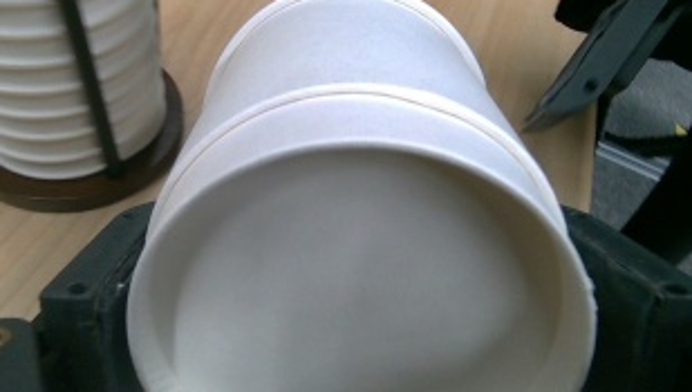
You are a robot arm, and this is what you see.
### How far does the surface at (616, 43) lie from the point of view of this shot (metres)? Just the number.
0.120

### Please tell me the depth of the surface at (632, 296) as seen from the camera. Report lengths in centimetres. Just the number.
7.2

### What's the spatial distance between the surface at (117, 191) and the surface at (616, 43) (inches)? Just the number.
7.6

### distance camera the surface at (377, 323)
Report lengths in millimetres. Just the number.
72

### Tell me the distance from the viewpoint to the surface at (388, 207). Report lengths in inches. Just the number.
2.6

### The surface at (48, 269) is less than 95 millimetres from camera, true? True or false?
False

